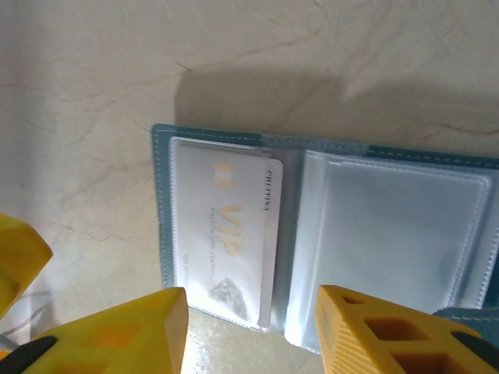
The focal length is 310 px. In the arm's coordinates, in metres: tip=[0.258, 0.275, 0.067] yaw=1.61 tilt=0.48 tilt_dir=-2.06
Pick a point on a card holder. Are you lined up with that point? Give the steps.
Card holder: at (395, 227)
Spot straight below the gripper: (292, 247)
Gap right in the picture ≈ 0.039 m
Gap up in the picture ≈ 0.014 m
Picture right, in the arm's axes = (cos(yaw), sin(yaw)) = (cos(1.61), sin(1.61)) = (-0.039, 0.999)
Picture up, in the arm's axes = (-sin(yaw), cos(yaw)) = (-0.999, -0.039)
Move = gap right × picture right + gap up × picture up = 0.039 × (-0.039, 0.999) + 0.014 × (-0.999, -0.039) = (-0.016, 0.038) m
Target = tip + move = (0.258, 0.275) + (-0.016, 0.038) = (0.242, 0.313) m
Length of the move = √((-0.016)² + 0.038²) = 0.041 m
Lined up (within 0.02 m)? 0.041 ≥ 0.02, so no
